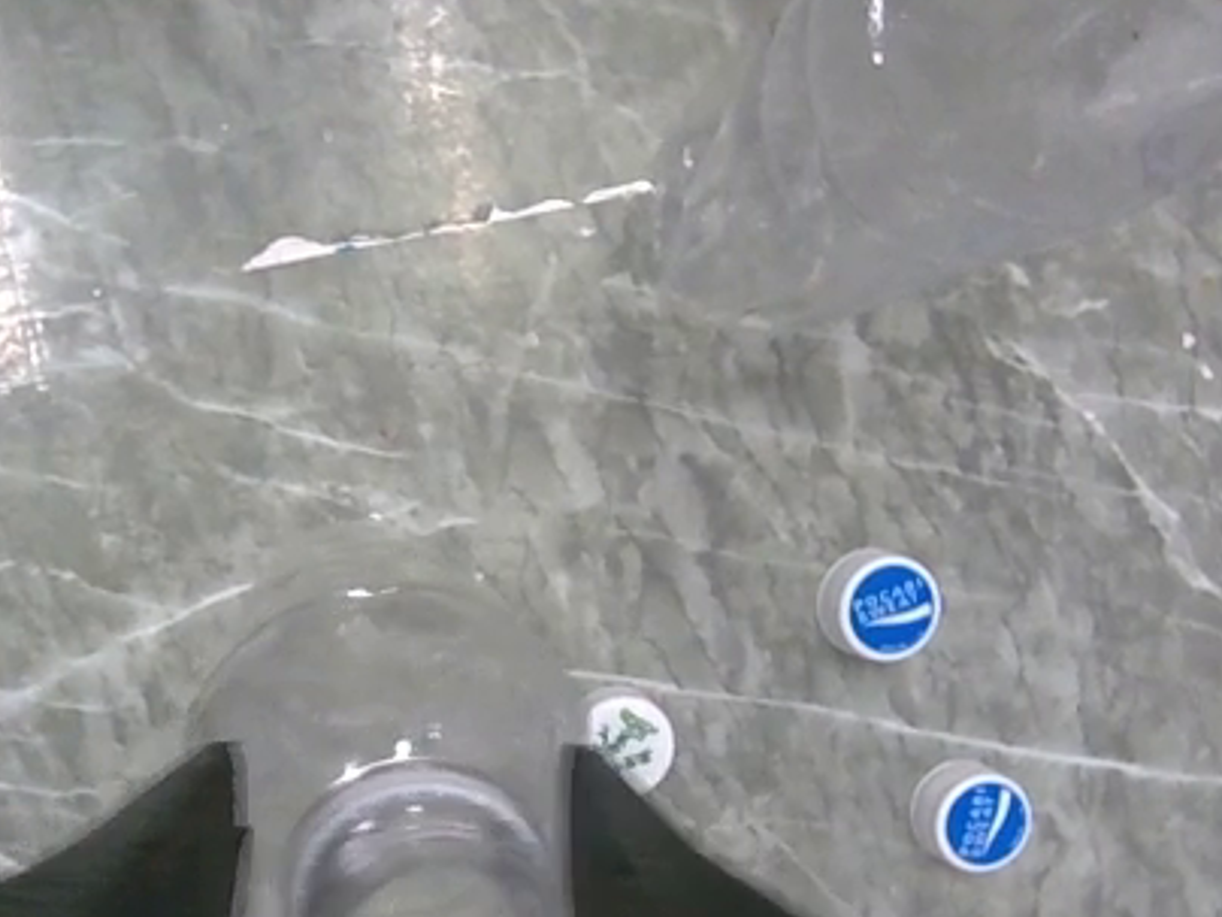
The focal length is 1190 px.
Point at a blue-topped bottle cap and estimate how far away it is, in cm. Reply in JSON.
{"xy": [878, 606], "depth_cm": 32.4}
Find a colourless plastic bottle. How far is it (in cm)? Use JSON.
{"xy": [984, 83], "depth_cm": 16.5}
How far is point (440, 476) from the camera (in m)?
0.322
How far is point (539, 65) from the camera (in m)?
0.309
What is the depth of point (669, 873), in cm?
9.9
